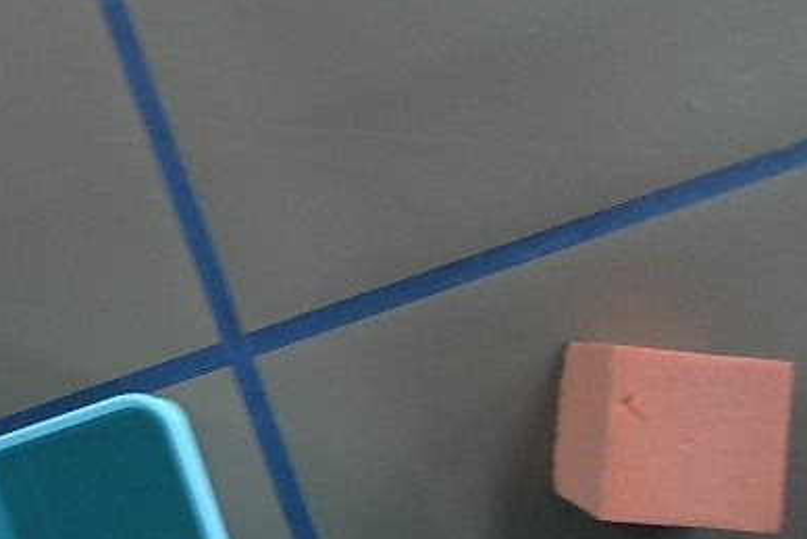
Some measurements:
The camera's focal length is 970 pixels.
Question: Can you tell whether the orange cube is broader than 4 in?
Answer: no

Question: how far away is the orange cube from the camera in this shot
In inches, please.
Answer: 13.2

